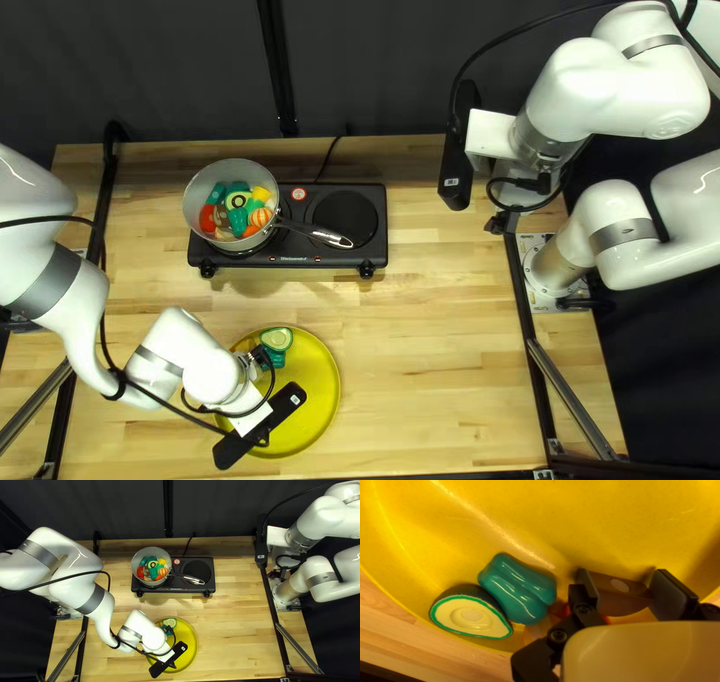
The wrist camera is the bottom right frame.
required jaw opening for the halved avocado at (472, 616): 5 cm
range to the halved avocado at (472, 616): 15 cm
